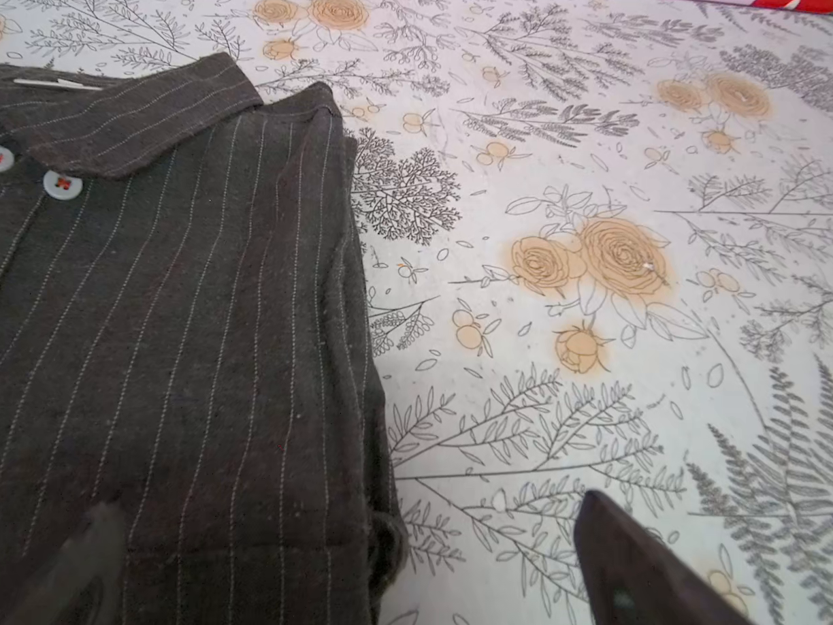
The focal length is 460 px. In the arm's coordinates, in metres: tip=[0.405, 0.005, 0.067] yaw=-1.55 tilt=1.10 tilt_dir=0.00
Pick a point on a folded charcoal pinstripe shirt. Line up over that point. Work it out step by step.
Folded charcoal pinstripe shirt: at (59, 320)
Spot straight below the gripper: (347, 530)
Error right in the picture ≈ -0.084 m
Error up in the picture ≈ 0.049 m
Picture right, in the arm's axes = (cos(yaw), sin(yaw)) = (cos(-1.55), sin(-1.55)) = (0.021, -1.000)
Picture up, in the arm's axes = (-sin(yaw), cos(yaw)) = (1.000, 0.021)
Move = error right · picture right + error up · picture up = -0.084 · (0.021, -1.000) + 0.049 · (1.000, 0.021) = (0.047, 0.085) m
New position = tip + move = (0.405, 0.005) + (0.047, 0.085) = (0.452, 0.090) m
Distance to move = √(0.047² + 0.085²) = 0.097 m
Lined up before the move (within 0.02 m)? 0.097 ≥ 0.02, so no
